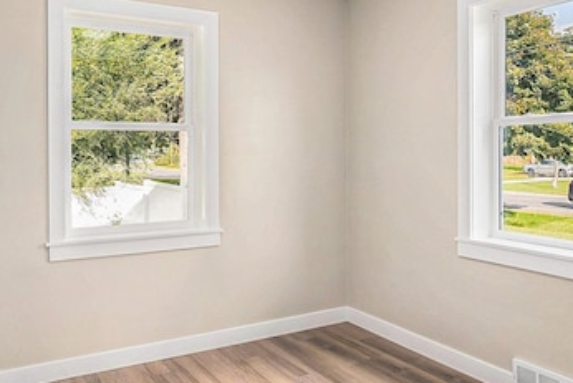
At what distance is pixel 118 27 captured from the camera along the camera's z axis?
342cm

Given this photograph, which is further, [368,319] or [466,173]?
[368,319]

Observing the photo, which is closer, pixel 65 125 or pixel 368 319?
pixel 65 125

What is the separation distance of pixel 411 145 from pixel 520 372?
1514 millimetres

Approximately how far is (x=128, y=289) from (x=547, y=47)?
9.44 ft

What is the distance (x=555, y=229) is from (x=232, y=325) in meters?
2.18

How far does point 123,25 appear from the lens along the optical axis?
3431 mm

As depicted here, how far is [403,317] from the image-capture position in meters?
3.91

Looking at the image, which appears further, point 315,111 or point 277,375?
point 315,111

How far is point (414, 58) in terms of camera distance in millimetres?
3666

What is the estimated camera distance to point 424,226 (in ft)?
12.1

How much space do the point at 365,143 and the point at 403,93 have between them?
544 millimetres

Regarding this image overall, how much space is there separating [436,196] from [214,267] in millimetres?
1580

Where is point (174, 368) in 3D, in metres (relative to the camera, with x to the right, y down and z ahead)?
(-0.71, 1.11, 3.46)

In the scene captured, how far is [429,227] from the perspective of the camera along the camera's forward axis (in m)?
3.67

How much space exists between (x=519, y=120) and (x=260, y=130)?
1.72 metres

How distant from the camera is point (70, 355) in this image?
329 centimetres

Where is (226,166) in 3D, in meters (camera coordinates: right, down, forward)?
(-0.43, -0.18, 3.83)

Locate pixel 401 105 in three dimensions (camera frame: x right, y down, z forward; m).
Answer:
(0.80, -0.61, 3.80)

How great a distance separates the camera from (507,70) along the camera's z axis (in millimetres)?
3271

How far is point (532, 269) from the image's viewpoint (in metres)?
3.03
